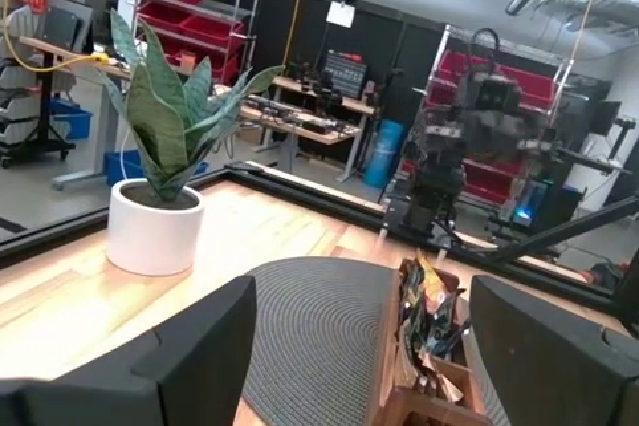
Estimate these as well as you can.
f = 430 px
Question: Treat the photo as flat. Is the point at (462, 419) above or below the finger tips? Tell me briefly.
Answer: The point at (462, 419) appears below the finger tips in the photo.

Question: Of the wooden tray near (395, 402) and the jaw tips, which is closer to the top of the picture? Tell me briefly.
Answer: The jaw tips are nearer the top of the picture than the wooden tray near (395, 402).

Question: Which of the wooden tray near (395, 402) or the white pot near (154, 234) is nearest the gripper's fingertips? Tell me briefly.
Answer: The nearer one: the wooden tray.

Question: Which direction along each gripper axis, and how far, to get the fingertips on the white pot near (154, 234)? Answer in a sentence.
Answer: It's 0.184 m to the left, 0.102 m down and 0.303 m forward.

